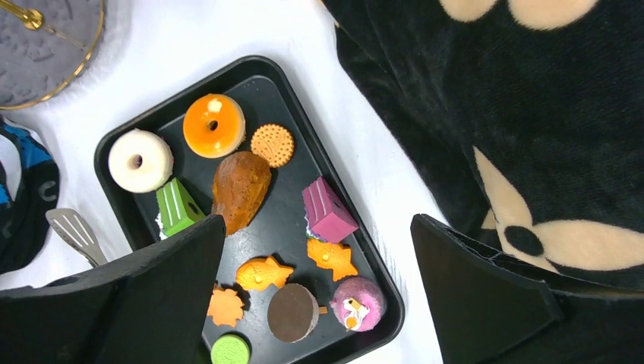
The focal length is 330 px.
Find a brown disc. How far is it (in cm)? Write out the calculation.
Pixel: (294, 311)
Endpoints: (272, 332), (310, 294)
Size in pixels = sqrt((310 - 272)^2 + (332 - 294)^2) = 54 px
Physical size ≈ 5.7 cm
Distance from the camera = focal length * physical size / size in pixels = 330 * 5.7 / 54 = 34.8 cm
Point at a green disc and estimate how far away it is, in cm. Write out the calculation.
Pixel: (228, 349)
Endpoints: (212, 349), (249, 349)
Size in pixels = 249 - 212 = 37 px
Physical size ≈ 4.3 cm
Distance from the camera = focal length * physical size / size in pixels = 330 * 4.3 / 37 = 38.4 cm
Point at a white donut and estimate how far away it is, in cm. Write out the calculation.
Pixel: (140, 159)
Endpoints: (117, 139), (162, 184)
Size in pixels = sqrt((162 - 117)^2 + (184 - 139)^2) = 64 px
Physical size ≈ 7.1 cm
Distance from the camera = focal length * physical size / size in pixels = 330 * 7.1 / 64 = 36.6 cm
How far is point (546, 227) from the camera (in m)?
0.242
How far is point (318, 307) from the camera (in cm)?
34.4
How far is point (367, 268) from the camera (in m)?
0.364
